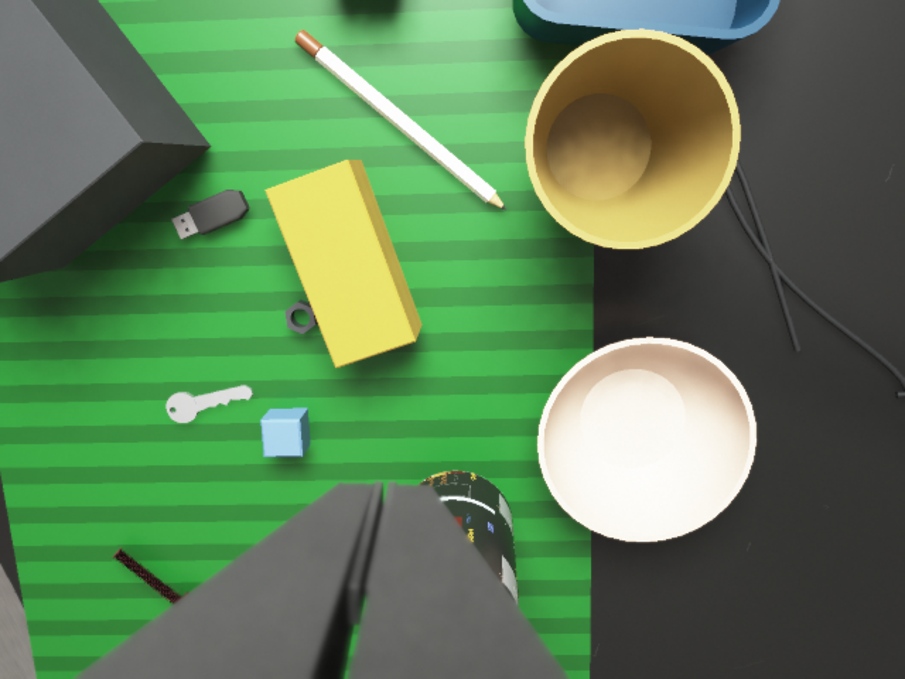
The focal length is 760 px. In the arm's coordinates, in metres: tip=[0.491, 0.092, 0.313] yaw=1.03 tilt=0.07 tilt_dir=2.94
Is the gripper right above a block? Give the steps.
Block: pixel (345, 262)
Spot straight below the gripper: (459, 249)
Gap right in the picture ~ -0.056 m
Gap up in the picture ~ -0.003 m
Picture right, in the arm's axes = (cos(yaw), sin(yaw)) = (cos(1.03), sin(1.03)) = (0.515, 0.857)
Picture up, in the arm's axes = (-sin(yaw), cos(yaw)) = (-0.857, 0.515)
Move = gap right * picture right + gap up * picture up = -0.056 * (0.515, 0.857) + (-0.003) * (-0.857, 0.515) = (-0.026, -0.050) m
Target = tip + move = (0.491, 0.092) + (-0.026, -0.050) = (0.465, 0.042) m
Length of the move = sqrt((-0.026)**2 + (-0.050)**2) = 0.056 m
Lined up (within 0.02 m)? 0.056 >= 0.02, so no
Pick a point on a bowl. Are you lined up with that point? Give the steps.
Bowl: pixel (646, 439)
Spot straight below the gripper: (459, 249)
Gap right in the picture ~ 0.110 m
Gap up in the picture ~ -0.105 m
Picture right, in the arm's axes = (cos(yaw), sin(yaw)) = (cos(1.03), sin(1.03)) = (0.515, 0.857)
Picture up, in the arm's axes = (-sin(yaw), cos(yaw)) = (-0.857, 0.515)
Move = gap right * picture right + gap up * picture up = 0.110 * (0.515, 0.857) + (-0.105) * (-0.857, 0.515) = (0.147, 0.040) m
Target = tip + move = (0.491, 0.092) + (0.147, 0.040) = (0.638, 0.132) m
Length of the move = sqrt(0.147**2 + 0.040**2) = 0.152 m
Lined up (within 0.02 m)? 0.152 >= 0.02, so no
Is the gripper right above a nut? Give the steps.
Nut: pixel (294, 323)
Spot straight below the gripper: (459, 249)
Gap right in the picture ~ -0.092 m
Gap up in the picture ~ -0.043 m
Picture right, in the arm's axes = (cos(yaw), sin(yaw)) = (cos(1.03), sin(1.03)) = (0.515, 0.857)
Picture up, in the arm's axes = (-sin(yaw), cos(yaw)) = (-0.857, 0.515)
Move = gap right * picture right + gap up * picture up = -0.092 * (0.515, 0.857) + (-0.043) * (-0.857, 0.515) = (-0.011, -0.101) m
Target = tip + move = (0.491, 0.092) + (-0.011, -0.101) = (0.480, -0.009) m
Length of the move = sqrt((-0.011)**2 + (-0.101)**2) = 0.102 m
Lined up (within 0.02 m)? 0.102 >= 0.02, so no
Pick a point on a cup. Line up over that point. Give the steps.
Cup: pixel (632, 139)
Spot straight below the gripper: (459, 249)
Gap right in the picture ~ 0.089 m
Gap up in the picture ~ 0.061 m
Picture right, in the arm's axes = (cos(yaw), sin(yaw)) = (cos(1.03), sin(1.03)) = (0.515, 0.857)
Picture up, in the arm's axes = (-sin(yaw), cos(yaw)) = (-0.857, 0.515)
Move = gap right * picture right + gap up * picture up = 0.089 * (0.515, 0.857) + 0.061 * (-0.857, 0.515) = (-0.006, 0.108) m
Target = tip + move = (0.491, 0.092) + (-0.006, 0.108) = (0.485, 0.200) m
Length of the move = sqrt((-0.006)**2 + 0.108**2) = 0.108 m
Lined up already (within 0.02 m)? 0.108 >= 0.02, so no
